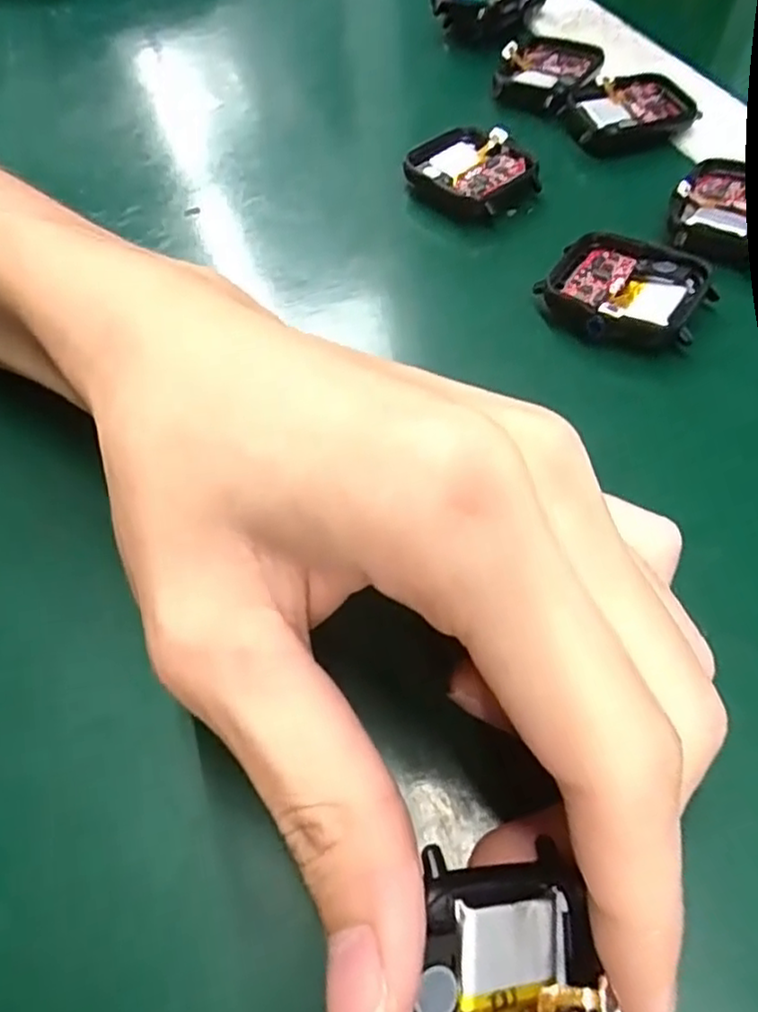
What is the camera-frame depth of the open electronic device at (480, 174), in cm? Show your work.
Edges: (403, 172), (539, 172)
Physical size across the view ≈ 5.0 cm
Size in the image = 539 - 403 = 136 px
Focal length ≈ 680 px
Depth = focal length · physical size / size in the image = 680 · 5.0 / 136 = 25.0 cm
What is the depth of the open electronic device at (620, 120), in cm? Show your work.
Edges: (565, 126), (694, 101)
Physical size across the view ≈ 5.2 cm
Size in the image = √((694 - 565)² + (126 - 101)²) = 131 px
Depth = focal length · physical size / size in the image = 680 · 5.2 / 131 = 27.0 cm
